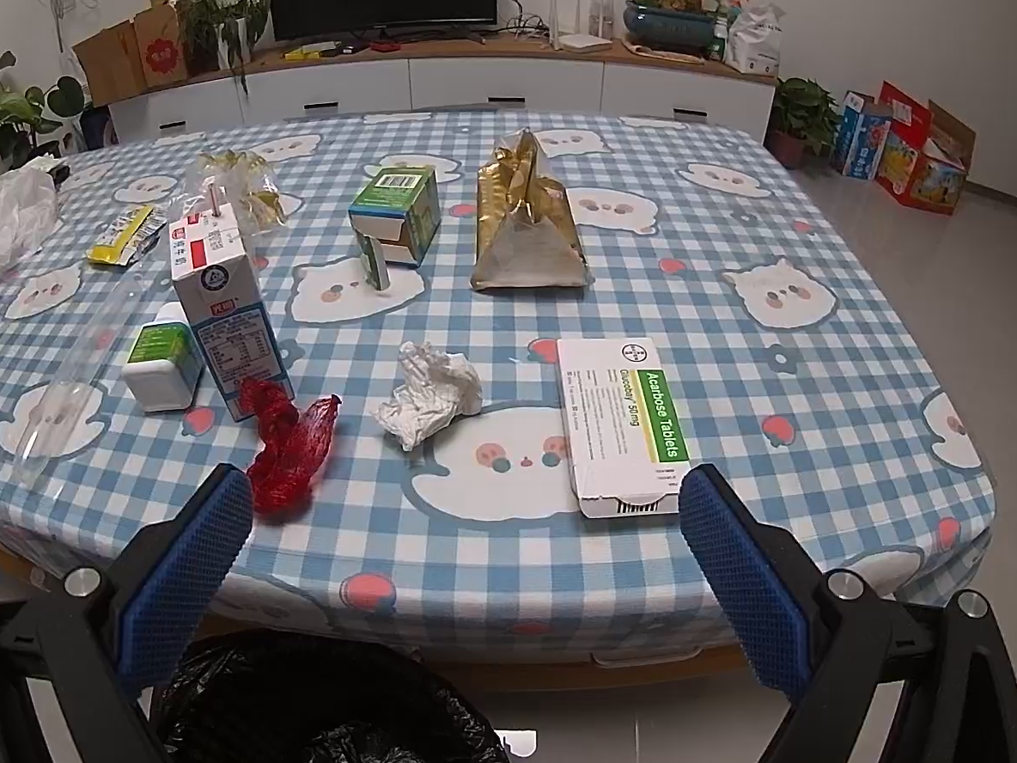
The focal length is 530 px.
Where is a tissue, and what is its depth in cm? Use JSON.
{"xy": [441, 387], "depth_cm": 27.8}
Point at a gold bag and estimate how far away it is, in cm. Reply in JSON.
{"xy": [526, 232], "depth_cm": 33.6}
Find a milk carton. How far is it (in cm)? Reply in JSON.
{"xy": [211, 267], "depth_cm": 23.2}
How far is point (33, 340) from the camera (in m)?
0.352
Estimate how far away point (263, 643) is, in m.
0.357
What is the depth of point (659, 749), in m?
0.466
